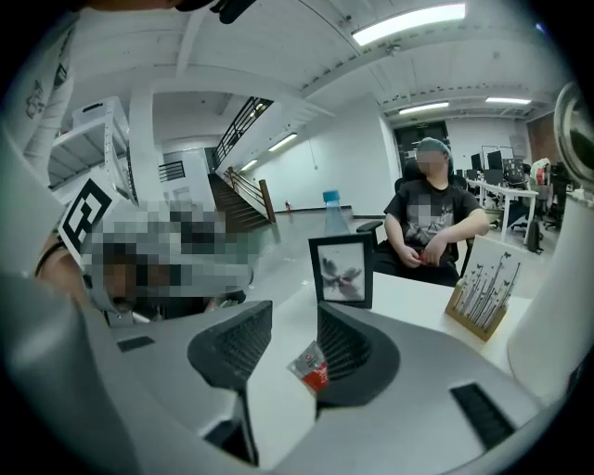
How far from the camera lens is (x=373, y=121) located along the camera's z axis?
228.2 cm

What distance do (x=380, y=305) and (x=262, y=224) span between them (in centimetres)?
397.6

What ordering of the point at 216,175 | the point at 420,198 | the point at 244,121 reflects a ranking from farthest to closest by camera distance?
the point at 216,175 > the point at 244,121 > the point at 420,198

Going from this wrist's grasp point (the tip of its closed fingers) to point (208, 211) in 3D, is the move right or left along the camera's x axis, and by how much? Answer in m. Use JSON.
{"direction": "left", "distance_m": 2.086}

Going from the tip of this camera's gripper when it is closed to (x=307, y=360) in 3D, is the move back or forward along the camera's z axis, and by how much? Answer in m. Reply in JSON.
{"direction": "forward", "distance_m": 0.068}

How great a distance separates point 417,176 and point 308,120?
11.895 feet

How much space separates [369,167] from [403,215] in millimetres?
2704

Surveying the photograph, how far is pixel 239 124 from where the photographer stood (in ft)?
12.068

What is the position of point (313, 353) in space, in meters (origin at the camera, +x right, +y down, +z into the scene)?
(0.028, 0.188, 0.182)

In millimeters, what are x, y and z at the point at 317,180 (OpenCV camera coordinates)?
(648, -1577, 3868)

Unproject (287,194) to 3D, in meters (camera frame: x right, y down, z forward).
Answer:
(-0.294, -1.466, 4.928)

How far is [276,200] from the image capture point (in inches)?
216.27

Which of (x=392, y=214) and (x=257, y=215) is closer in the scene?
(x=392, y=214)

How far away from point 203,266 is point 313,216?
385.2 cm

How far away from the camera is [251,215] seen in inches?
161.38

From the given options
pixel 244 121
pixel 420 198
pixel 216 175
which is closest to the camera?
pixel 420 198

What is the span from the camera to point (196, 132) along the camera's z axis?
4.958 meters

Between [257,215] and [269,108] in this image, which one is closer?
[269,108]

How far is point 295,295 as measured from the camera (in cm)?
33.0

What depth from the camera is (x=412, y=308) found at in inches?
7.85

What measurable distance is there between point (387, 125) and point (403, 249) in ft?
13.676

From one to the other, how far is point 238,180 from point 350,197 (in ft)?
12.663

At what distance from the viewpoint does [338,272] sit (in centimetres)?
24.9

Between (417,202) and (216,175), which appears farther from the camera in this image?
(216,175)

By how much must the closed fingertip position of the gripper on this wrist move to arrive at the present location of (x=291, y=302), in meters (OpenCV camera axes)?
(-0.001, 0.106, 0.203)

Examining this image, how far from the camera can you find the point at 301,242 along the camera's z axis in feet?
8.062

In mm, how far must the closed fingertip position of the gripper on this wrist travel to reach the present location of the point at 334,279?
172
